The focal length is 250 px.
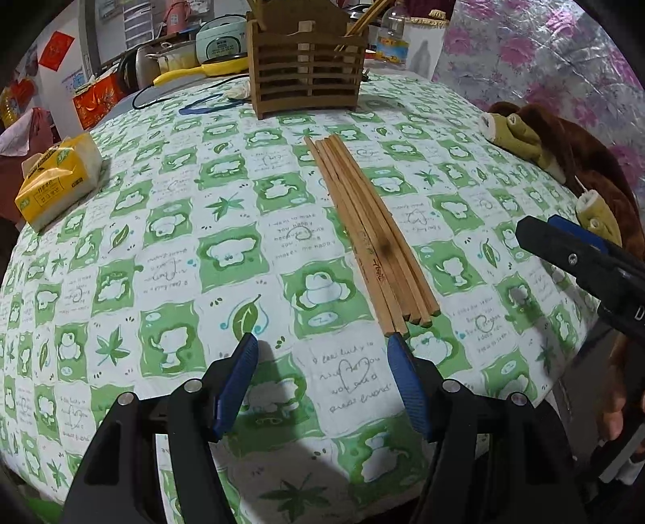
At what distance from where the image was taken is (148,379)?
0.102 meters

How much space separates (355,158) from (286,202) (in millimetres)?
93

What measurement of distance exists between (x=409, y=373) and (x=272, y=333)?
7.2cm

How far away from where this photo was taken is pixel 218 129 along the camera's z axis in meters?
0.243

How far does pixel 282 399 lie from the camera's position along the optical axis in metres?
0.107

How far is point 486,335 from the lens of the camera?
5.17 inches

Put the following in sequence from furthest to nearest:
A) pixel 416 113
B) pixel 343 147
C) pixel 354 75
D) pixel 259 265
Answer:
pixel 416 113 → pixel 354 75 → pixel 343 147 → pixel 259 265

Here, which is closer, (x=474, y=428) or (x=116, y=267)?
(x=474, y=428)

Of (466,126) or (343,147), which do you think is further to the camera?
(466,126)

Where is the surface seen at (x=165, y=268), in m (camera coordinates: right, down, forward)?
(-0.105, -0.004, 0.140)

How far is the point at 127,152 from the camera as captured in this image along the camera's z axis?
0.221 meters

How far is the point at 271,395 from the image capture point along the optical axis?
108 mm

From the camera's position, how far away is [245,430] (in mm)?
97

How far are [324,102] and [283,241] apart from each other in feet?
0.783

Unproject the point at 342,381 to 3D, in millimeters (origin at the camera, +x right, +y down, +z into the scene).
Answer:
(9, 53, 115)

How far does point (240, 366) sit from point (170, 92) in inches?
24.60

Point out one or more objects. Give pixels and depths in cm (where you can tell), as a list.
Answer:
- yellow tissue pack (61,176)
- slatted wooden utensil holder (307,75): 23.4 cm

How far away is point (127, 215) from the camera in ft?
0.537
